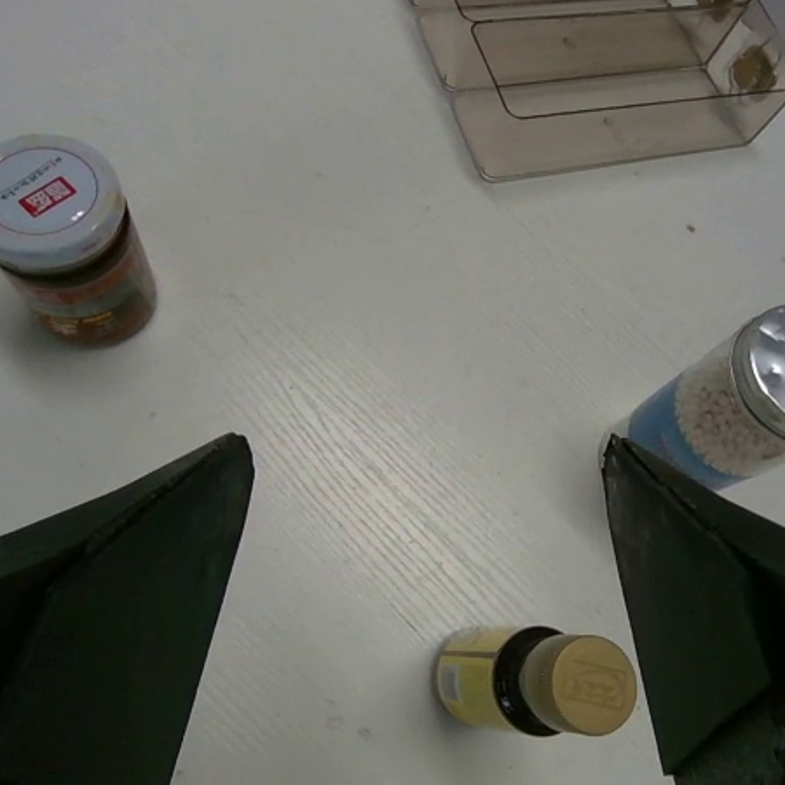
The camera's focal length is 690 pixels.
> Please report the left/right offset of the tan-topped cap at pixel (578, 679) from the gripper. A rough figure will do. Reply in plain English.
Lining my fingers up with the tan-topped cap at pixel (578, 679) takes a sideways move of 0.04 m to the right.
> tool tip to the red label at pixel (58, 191), distance please
A rough figure will do. Reply in plain English.
The Euclidean distance from the gripper fingertips to the red label at pixel (58, 191) is 0.23 m.
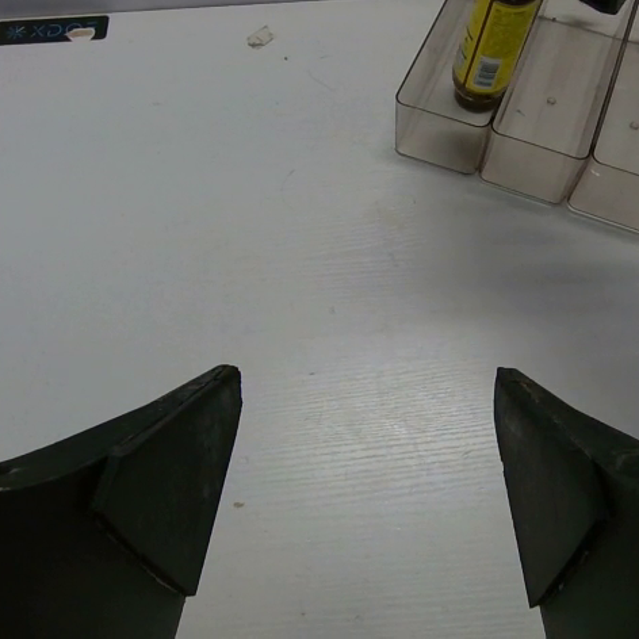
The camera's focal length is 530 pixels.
> Please report the left/right offset of the slim yellow bottle at pixel (504, 12) from the gripper. A rough figure will do. Reply in plain English.
Lining my fingers up with the slim yellow bottle at pixel (504, 12) takes a sideways move of 0.08 m to the right.
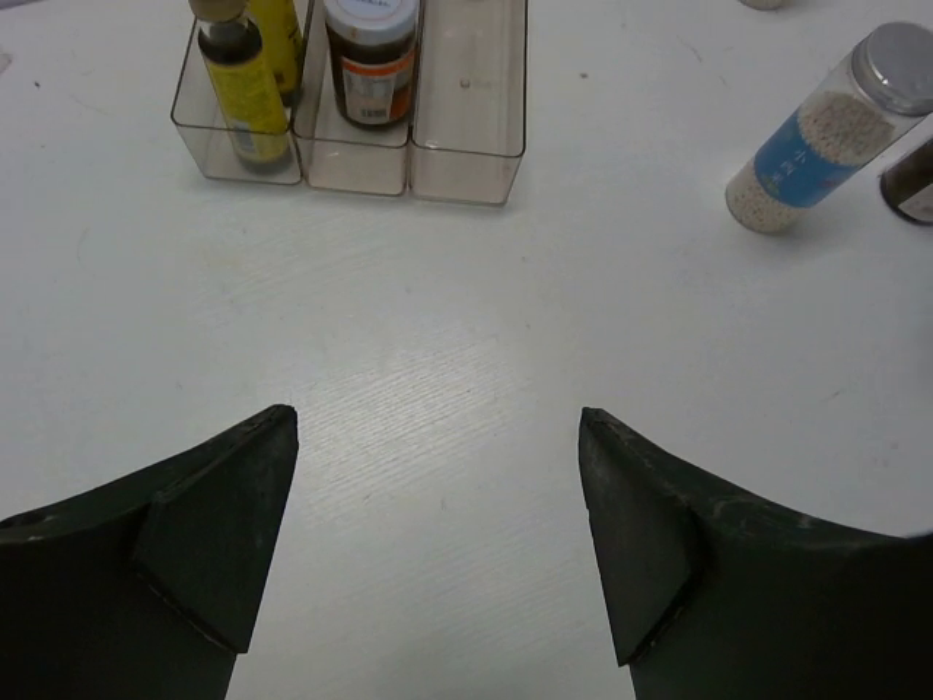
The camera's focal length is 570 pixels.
> Please report the left/right offset of the cap at pixel (368, 22) from the gripper. A rough figure will do. Reply in plain English.
Lining my fingers up with the cap at pixel (368, 22) takes a sideways move of 0.05 m to the left.
